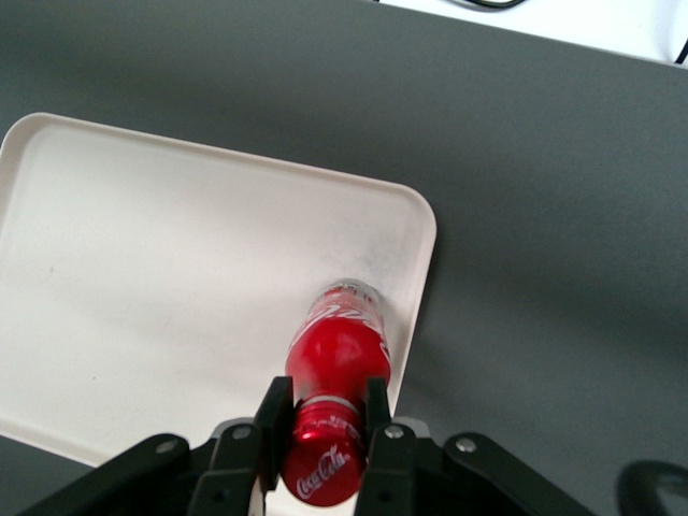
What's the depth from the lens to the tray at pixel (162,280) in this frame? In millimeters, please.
About 338 millimeters.
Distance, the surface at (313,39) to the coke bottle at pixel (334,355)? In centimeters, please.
About 28.4 centimeters.
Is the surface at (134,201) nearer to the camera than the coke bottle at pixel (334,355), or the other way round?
The coke bottle at pixel (334,355).
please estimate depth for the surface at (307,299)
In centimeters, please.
About 32.2 centimeters.
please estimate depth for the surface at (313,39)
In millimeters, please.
About 341 millimeters.
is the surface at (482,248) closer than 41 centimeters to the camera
Yes.
